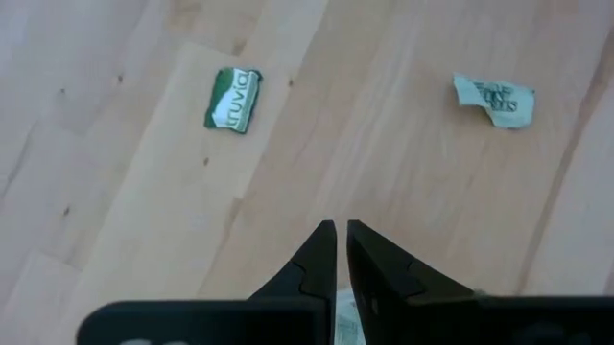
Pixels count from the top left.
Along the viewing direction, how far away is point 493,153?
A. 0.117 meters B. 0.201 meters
B
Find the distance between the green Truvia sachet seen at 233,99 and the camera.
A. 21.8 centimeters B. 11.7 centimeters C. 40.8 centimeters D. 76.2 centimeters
A
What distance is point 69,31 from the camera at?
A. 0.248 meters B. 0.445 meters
A
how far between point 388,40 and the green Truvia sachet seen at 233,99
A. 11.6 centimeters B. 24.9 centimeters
A
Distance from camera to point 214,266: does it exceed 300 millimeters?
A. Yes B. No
B
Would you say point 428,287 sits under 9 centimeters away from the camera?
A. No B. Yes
B
